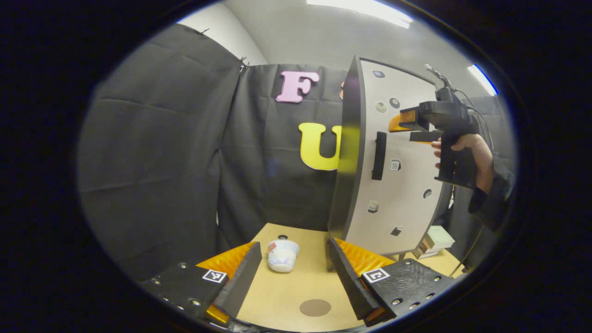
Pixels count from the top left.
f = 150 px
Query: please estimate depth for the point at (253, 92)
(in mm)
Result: It's roughly 968 millimetres from the lens.
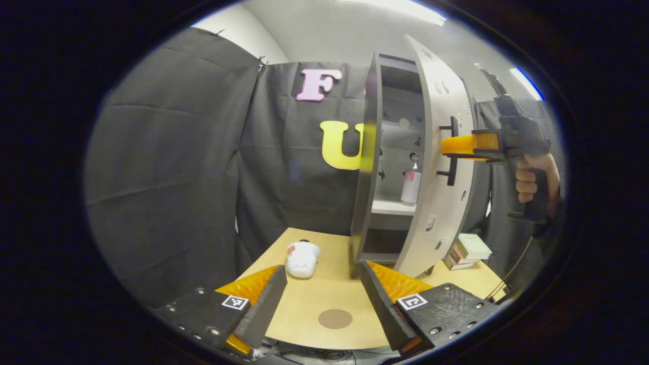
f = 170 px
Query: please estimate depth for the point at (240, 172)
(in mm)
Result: It's roughly 855 millimetres from the lens.
